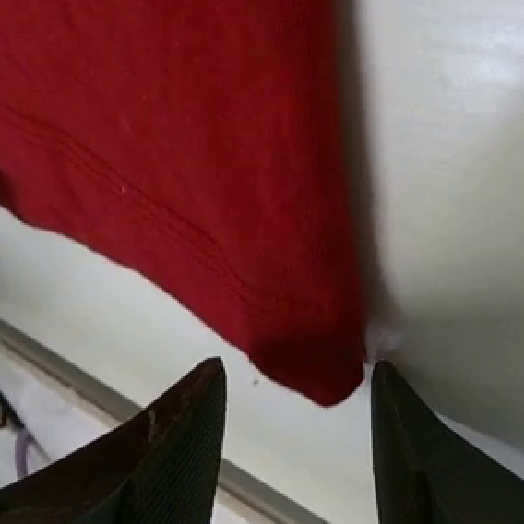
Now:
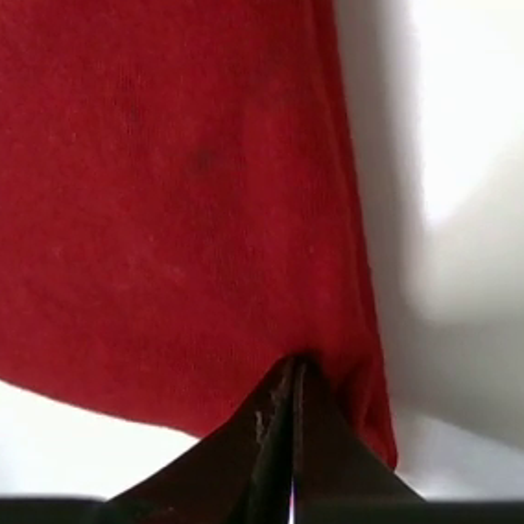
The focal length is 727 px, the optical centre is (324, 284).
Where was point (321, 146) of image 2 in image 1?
moved
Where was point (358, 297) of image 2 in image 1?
moved
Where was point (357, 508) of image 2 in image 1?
on the gripper
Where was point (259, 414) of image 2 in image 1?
on the gripper
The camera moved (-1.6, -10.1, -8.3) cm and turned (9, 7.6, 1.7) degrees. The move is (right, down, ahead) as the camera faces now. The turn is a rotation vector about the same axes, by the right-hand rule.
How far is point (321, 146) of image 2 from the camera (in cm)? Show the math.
Same point in image 1: it moved, so can't triangulate
Estimated depth ≈ 12.0 cm
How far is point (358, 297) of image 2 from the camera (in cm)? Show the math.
Same point in image 1: it moved, so can't triangulate
Estimated depth ≈ 13.1 cm
